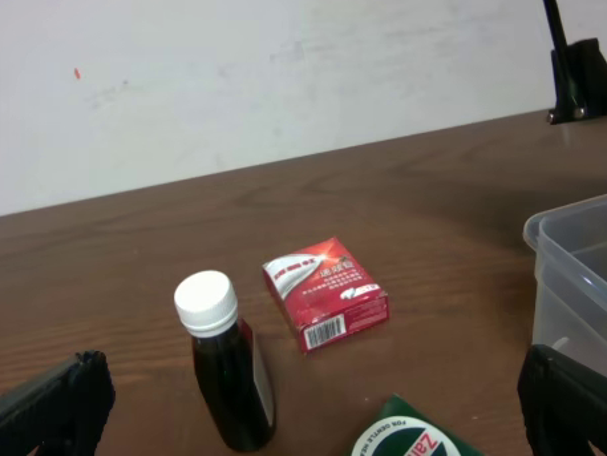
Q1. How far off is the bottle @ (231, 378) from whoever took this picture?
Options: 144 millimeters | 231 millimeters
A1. 231 millimeters

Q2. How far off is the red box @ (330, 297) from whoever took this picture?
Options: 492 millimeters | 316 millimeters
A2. 316 millimeters

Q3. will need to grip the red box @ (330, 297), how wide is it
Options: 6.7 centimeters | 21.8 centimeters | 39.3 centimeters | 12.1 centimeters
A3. 6.7 centimeters

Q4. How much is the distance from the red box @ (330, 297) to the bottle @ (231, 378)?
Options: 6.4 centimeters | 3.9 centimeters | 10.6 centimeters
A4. 10.6 centimeters

